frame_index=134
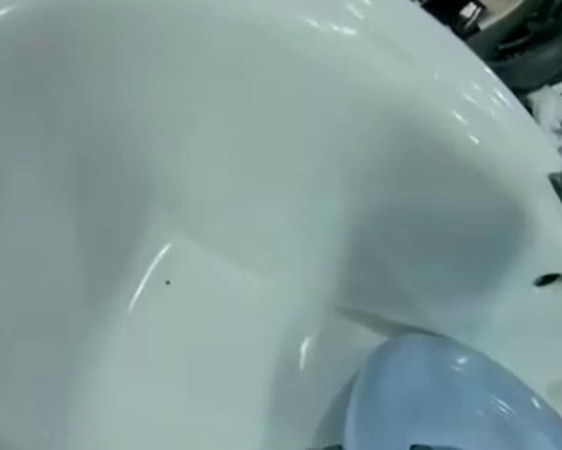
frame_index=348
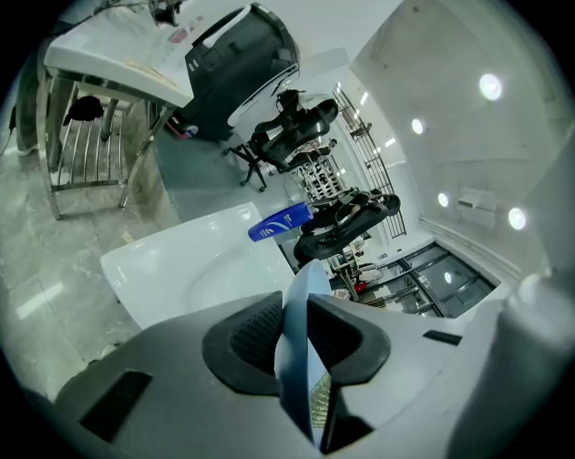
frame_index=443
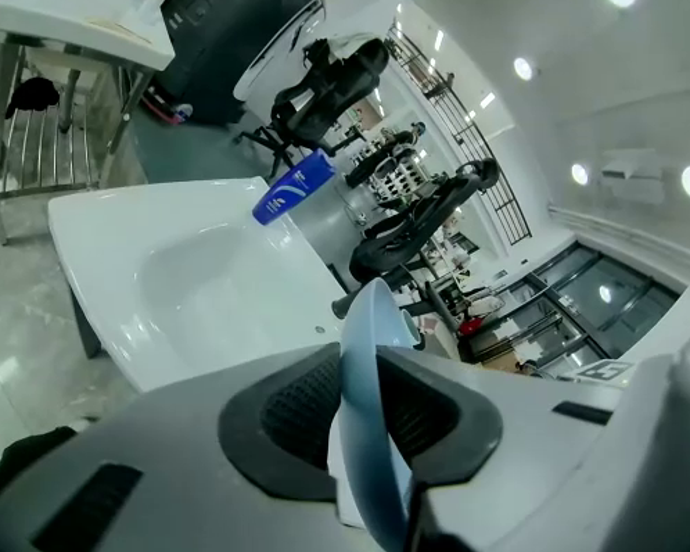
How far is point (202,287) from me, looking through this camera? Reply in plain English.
From the viewpoint of this photo, point (202,287) is 24.9 centimeters away.
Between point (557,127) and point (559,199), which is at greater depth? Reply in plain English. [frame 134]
When point (557,127) and point (559,199) are compared by camera distance, the farther is point (557,127).
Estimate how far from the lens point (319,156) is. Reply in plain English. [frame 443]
Point (319,156) lies at roughly 30.2 centimeters from the camera.
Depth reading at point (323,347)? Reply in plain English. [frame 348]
Point (323,347) sits 7.4 centimeters from the camera.
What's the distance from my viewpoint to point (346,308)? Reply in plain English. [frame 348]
The depth of point (346,308) is 7.4 centimeters.
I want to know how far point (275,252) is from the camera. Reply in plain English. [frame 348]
The estimated depth of point (275,252) from the camera is 45.8 centimeters.
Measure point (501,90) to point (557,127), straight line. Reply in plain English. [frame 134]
The segment joining point (501,90) and point (557,127) has a length of 43.7 centimeters.
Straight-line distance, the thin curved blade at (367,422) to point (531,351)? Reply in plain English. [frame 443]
The estimated distance from point (531,351) to the thin curved blade at (367,422) is 515.9 centimeters.
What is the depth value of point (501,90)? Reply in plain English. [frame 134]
Point (501,90) is at a depth of 15.1 centimeters.
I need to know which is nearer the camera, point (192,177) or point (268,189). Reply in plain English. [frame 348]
Between point (268,189) and point (192,177), the nearer to the camera turns out to be point (192,177).
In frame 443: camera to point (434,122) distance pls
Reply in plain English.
The distance from the camera to point (434,122) comes out to 442.0 centimeters.
